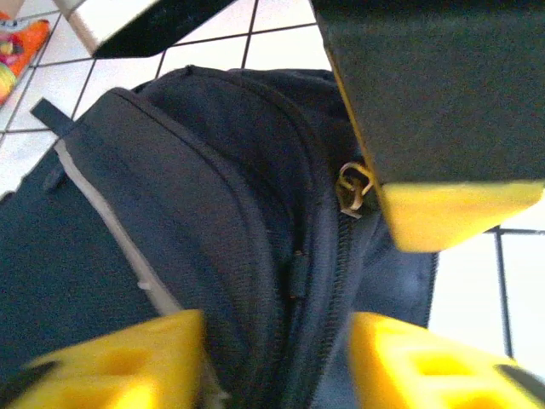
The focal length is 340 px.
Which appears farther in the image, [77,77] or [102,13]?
[77,77]

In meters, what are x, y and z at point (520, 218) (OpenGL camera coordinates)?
(0.155, -0.008, -0.207)

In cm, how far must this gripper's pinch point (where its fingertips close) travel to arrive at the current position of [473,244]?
17.1

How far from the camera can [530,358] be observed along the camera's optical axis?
0.181m

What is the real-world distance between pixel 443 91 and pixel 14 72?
0.523 metres

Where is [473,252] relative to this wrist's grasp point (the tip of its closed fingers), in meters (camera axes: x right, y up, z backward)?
(0.124, 0.005, -0.114)

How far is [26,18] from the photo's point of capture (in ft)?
1.610

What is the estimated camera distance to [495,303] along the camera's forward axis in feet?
0.639

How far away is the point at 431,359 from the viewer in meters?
0.072

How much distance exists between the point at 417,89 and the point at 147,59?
37.9 cm

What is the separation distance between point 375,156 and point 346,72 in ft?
0.060

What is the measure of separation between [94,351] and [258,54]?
1.026 feet

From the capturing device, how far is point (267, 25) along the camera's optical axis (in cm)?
33.7

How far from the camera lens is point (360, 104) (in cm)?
6.6

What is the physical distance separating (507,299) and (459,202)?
0.535ft

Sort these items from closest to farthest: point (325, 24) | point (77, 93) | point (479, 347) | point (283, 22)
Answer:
point (325, 24) < point (479, 347) < point (283, 22) < point (77, 93)

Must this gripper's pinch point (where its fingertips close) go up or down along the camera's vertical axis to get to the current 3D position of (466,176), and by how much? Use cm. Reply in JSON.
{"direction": "up", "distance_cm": 4.0}

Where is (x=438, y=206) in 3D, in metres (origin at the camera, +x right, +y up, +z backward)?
(0.038, 0.000, -0.076)

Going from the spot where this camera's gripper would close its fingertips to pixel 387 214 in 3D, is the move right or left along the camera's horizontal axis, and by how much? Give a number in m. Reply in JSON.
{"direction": "right", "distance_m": 0.028}

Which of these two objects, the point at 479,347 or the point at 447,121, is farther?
the point at 479,347

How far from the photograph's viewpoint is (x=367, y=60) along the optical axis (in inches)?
2.43

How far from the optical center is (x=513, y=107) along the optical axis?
0.062 metres

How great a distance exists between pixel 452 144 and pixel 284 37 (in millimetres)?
298

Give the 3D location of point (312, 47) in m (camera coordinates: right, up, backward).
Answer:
(0.038, 0.146, -0.308)

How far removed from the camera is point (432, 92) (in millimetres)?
63

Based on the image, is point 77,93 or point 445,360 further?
point 77,93

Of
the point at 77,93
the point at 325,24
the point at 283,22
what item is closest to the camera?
the point at 325,24
